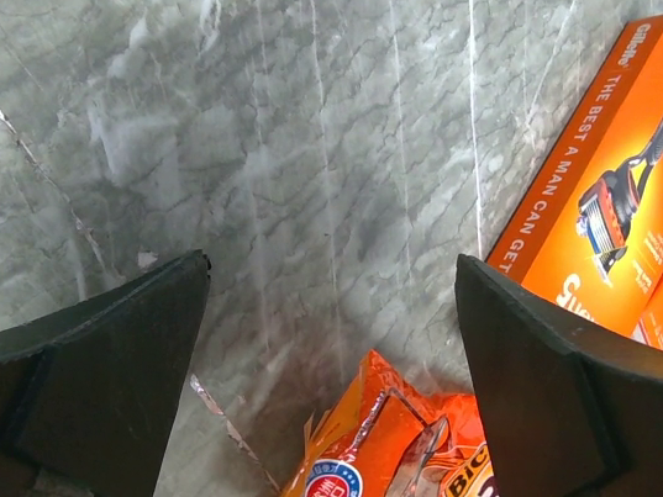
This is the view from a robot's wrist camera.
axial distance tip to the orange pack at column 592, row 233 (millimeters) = 55
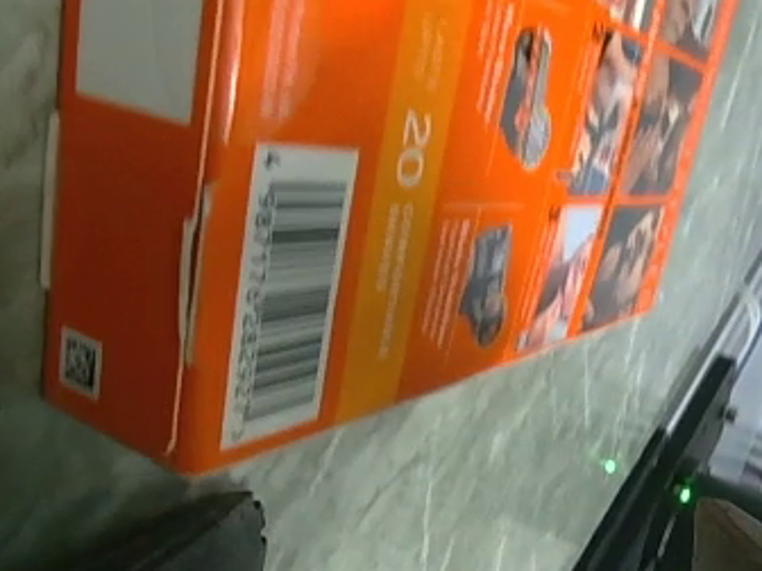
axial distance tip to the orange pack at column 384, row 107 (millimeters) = 16
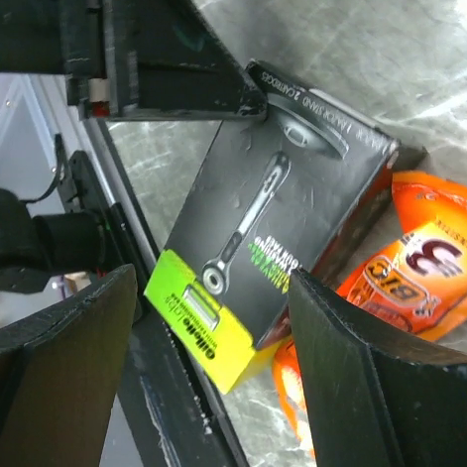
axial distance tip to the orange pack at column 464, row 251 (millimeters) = 20
